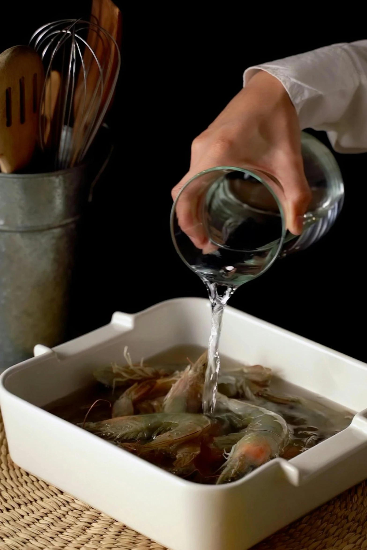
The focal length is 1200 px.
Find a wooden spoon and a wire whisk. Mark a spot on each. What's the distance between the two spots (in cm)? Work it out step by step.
Wooden spoon: pixel (49, 105), depth ≈ 98.8 cm
Wire whisk: pixel (75, 86), depth ≈ 104.9 cm
Offset in the image plane ≈ 2.9 cm
Depth offset = 104.9 - 98.8 = 6.1 cm
Straight-line distance = sqrt(offset in the image plane^2 + depth offset^2) = sqrt(2.9^2 + 6.1^2) = 6.8 cm
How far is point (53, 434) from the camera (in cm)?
80.1
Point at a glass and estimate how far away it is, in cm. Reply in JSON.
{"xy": [250, 218], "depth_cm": 91.1}
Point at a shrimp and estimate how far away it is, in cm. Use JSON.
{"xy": [152, 428], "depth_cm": 84.1}
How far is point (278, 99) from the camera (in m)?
0.902
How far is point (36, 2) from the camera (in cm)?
106.5
